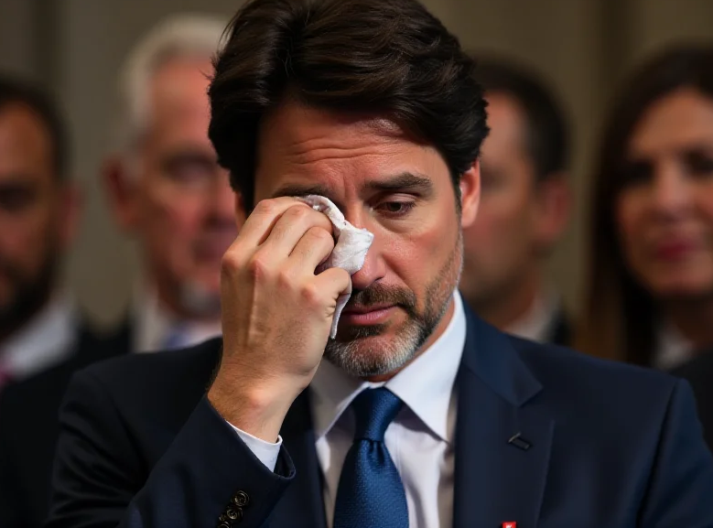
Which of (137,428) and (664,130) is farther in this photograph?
(664,130)

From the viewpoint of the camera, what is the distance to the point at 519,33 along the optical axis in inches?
426

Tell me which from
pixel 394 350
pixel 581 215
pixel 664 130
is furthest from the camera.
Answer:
pixel 581 215

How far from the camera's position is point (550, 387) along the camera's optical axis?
4.34m

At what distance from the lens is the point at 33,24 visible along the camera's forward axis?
37.3 feet

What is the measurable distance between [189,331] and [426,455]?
326 cm

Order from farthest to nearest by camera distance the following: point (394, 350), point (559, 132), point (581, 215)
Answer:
point (581, 215)
point (559, 132)
point (394, 350)

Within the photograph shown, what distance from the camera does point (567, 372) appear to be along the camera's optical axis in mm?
4383

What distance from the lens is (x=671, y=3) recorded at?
10.1 meters

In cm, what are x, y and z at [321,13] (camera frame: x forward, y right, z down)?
(420, -6, -45)

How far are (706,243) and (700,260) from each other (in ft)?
0.16

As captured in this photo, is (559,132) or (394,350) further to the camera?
(559,132)

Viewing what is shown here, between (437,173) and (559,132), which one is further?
(559,132)

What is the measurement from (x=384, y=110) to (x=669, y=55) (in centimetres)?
301

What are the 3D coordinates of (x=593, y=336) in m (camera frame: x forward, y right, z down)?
(6.70, 0.68, 0.21)

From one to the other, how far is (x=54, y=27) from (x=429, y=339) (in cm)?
724

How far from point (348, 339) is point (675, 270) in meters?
2.68

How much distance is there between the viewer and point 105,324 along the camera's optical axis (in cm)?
1113

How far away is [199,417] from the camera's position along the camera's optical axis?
3.78 metres

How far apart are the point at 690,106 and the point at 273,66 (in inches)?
110

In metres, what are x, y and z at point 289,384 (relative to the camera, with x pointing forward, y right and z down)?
(3.79, -0.11, 0.20)

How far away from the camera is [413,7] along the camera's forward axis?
166 inches

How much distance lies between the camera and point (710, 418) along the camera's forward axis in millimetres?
4923
